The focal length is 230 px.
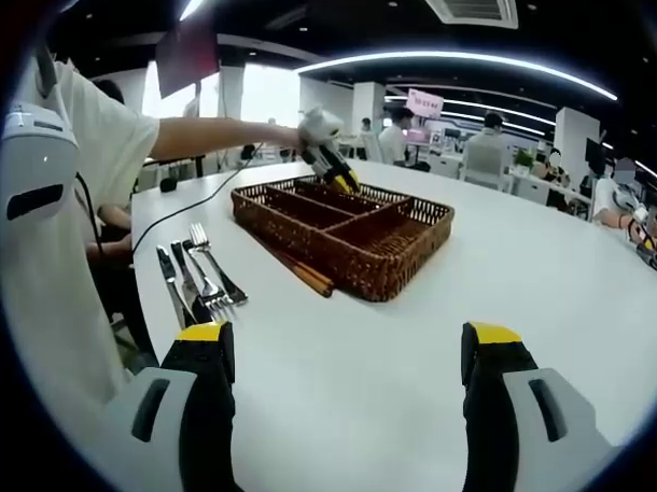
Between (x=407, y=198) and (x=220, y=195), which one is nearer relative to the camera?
(x=407, y=198)

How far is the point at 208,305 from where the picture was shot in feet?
0.683

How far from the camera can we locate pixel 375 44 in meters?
2.745

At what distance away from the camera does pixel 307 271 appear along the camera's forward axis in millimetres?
264

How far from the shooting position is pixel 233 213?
0.412m

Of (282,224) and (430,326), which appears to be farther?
(282,224)

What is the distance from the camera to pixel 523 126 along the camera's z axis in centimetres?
298.9

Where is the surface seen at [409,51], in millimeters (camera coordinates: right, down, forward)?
(1309, -3233, 2577)

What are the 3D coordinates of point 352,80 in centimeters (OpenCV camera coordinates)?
(51.3, -387.3, 430.4)

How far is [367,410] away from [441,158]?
2894mm

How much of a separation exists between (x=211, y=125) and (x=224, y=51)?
4.257 m

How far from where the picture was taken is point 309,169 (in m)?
0.941

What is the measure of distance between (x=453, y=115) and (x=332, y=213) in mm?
5417

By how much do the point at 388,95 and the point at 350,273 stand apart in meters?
5.699

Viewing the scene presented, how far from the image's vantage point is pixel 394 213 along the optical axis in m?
0.378

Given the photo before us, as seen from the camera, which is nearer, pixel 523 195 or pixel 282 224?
pixel 282 224

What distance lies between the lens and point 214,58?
1.765 ft
